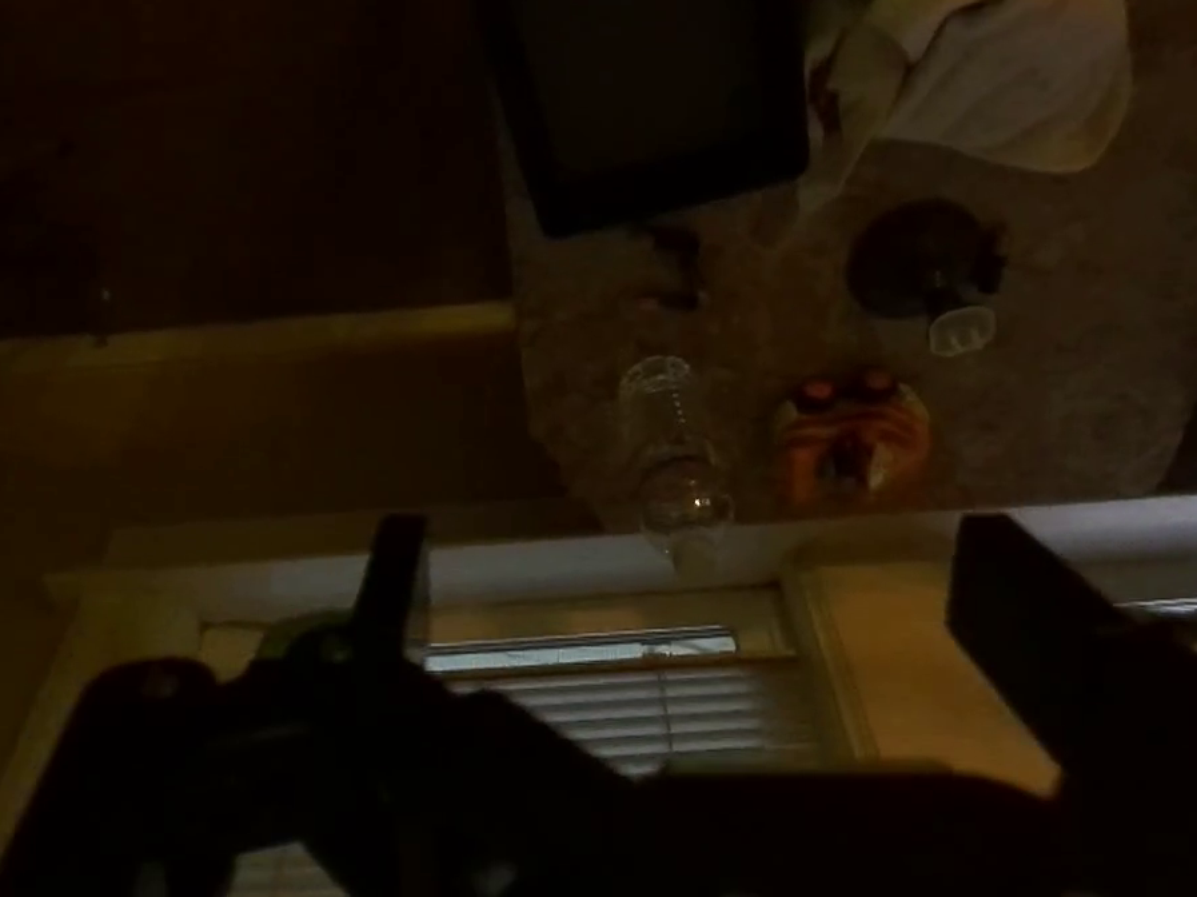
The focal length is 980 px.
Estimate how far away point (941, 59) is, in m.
0.554
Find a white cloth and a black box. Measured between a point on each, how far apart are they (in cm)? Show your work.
White cloth: pixel (1025, 64), depth ≈ 57.2 cm
Black box: pixel (647, 70), depth ≈ 60.5 cm
Difference across the image ≈ 21.6 cm
Depth difference = 60.5 - 57.2 = 3.3 cm
Distance = √(difference across the image² + depth difference²) = √(21.6² + 3.3²) = 21.9 cm
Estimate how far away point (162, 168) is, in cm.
122.6
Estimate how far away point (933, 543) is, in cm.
90.7
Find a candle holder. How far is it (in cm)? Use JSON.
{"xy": [913, 260], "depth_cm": 67.7}
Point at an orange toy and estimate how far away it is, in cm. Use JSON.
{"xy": [853, 446], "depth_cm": 72.9}
